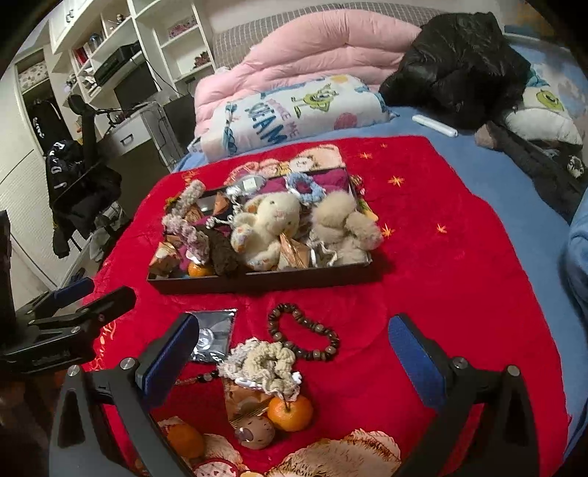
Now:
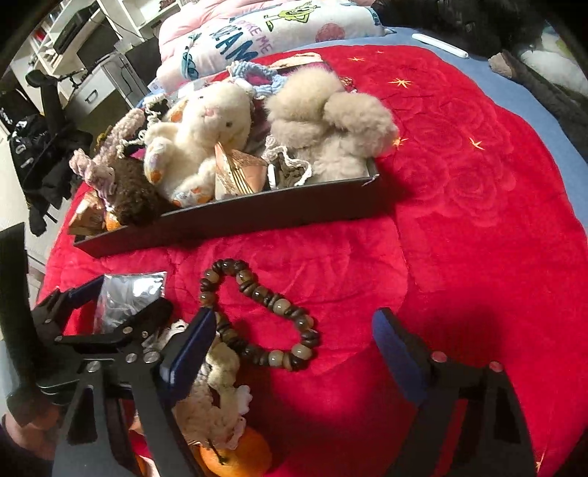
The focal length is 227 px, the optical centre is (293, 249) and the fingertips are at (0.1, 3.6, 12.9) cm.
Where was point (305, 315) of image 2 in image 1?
[332, 331]
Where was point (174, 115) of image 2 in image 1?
[250, 207]
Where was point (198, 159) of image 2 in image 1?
[267, 241]
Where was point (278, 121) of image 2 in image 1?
[319, 225]
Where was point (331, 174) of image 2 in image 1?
[347, 258]
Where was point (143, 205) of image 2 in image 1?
[237, 266]
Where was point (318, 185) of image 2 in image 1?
[340, 266]
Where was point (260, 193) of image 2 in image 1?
[309, 268]
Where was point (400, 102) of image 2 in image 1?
[393, 199]
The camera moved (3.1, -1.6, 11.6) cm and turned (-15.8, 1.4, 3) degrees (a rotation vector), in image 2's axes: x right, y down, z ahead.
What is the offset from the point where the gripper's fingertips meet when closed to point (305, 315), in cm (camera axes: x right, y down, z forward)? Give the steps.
In image 1: (332, 331)
Lens distortion: too large to triangulate
Estimated depth: about 12.0 cm
Right of the camera = (x - centre x) * depth / focal length = (305 - 293) * 12.0 / 227 = 0.6 cm
Down from the camera = (y - centre y) * depth / focal length = (315 - 249) * 12.0 / 227 = 3.5 cm
Offset = (right, down, depth) - fingertips = (0.6, 3.5, 12.0) - (0.1, 3.6, 12.9) = (0.5, -0.1, -0.9) cm
Between the fingers? yes
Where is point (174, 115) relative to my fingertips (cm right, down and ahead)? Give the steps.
In image 1: (250, 207)
Lens distortion: too large to triangulate
Estimated depth: about 14.2 cm
Right of the camera: about -9.7 cm
Down from the camera: about -11.0 cm
Offset = (right, down, depth) - fingertips = (-9.7, -11.0, 14.2) - (0.1, 3.6, 12.9) = (-9.8, -14.6, 1.3) cm
Between the fingers? no
